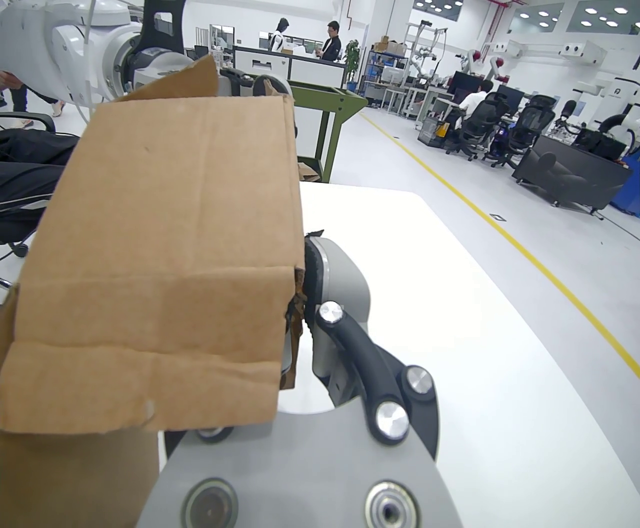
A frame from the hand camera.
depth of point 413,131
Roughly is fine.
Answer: 4.9m or so.
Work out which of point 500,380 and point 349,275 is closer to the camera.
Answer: That's point 349,275.
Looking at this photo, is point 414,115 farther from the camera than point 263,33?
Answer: Yes.
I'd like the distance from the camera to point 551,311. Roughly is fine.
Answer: That's 1.3m.
